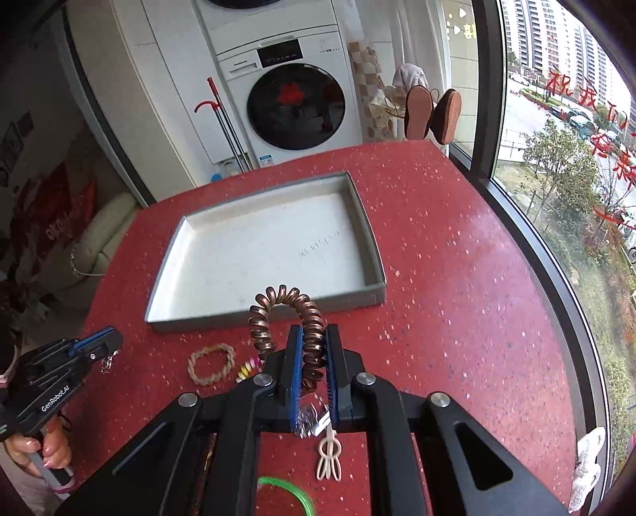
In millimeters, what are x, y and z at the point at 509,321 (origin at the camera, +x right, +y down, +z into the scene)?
(210, 54, 192)

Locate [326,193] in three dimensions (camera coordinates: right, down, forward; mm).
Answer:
(23, -121, 372)

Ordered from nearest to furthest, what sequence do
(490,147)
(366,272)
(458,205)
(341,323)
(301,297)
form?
(301,297) < (341,323) < (366,272) < (458,205) < (490,147)

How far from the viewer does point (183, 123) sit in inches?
37.16

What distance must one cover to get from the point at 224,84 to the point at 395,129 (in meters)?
0.93

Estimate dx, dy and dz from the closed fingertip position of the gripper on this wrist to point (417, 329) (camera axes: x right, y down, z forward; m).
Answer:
(0.103, 0.021, 0.091)

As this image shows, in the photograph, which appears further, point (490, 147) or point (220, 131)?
point (220, 131)

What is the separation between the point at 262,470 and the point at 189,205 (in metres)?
0.50

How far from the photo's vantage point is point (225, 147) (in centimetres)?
117.6

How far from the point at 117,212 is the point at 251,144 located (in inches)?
31.18

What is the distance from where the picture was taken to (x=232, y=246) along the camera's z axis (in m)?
0.35

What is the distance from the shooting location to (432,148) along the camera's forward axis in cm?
41.1

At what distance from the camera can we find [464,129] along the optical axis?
5.449 feet

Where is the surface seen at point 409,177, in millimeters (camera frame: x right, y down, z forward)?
(163, -156, 365)

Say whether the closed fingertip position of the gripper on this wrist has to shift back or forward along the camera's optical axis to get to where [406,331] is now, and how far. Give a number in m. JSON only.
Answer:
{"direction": "forward", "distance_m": 0.092}

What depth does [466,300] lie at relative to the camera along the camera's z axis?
0.730ft

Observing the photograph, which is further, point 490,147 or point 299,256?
point 490,147

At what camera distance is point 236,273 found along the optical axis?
31.2cm

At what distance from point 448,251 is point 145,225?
2.020ft

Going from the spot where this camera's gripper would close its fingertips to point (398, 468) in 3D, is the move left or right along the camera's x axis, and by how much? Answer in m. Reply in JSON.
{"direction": "right", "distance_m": 0.018}

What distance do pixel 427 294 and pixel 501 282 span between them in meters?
0.10

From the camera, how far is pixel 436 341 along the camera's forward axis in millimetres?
207

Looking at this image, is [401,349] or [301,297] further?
[401,349]

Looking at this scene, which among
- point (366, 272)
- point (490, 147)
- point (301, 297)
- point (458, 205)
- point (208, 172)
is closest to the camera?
point (301, 297)

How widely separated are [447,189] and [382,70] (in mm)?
1076

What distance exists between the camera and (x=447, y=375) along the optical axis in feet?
0.61

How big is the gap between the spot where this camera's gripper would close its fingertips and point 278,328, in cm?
13.4
